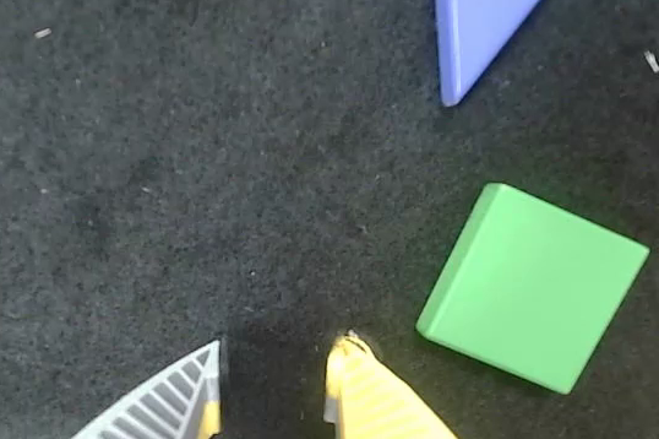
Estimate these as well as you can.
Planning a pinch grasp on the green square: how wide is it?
3.9 cm, roughly.

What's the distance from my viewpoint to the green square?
The depth is 12.7 cm.

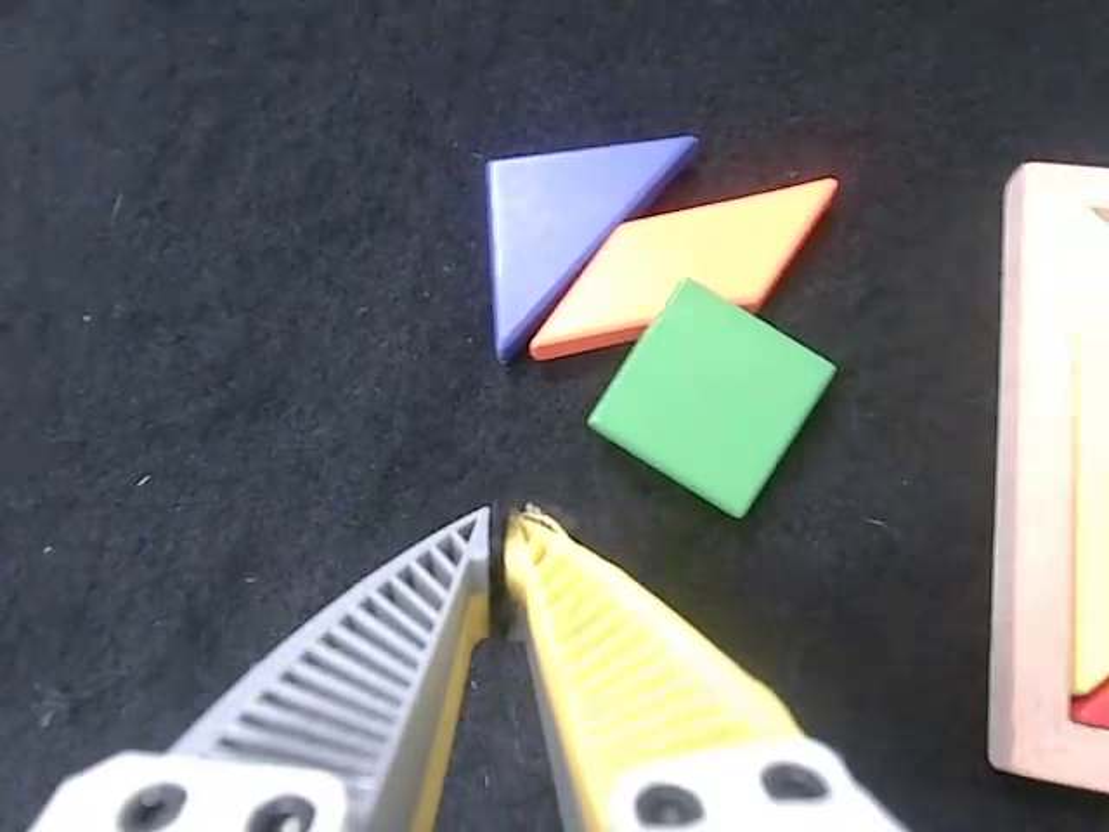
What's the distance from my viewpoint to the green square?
The depth is 15.1 cm.

